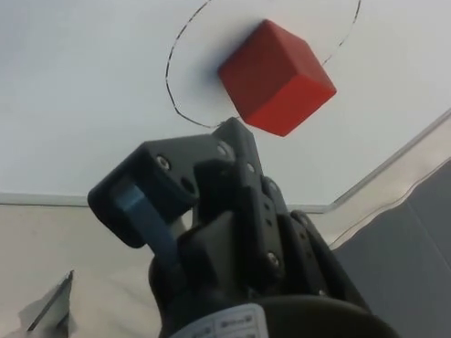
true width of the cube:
7cm.
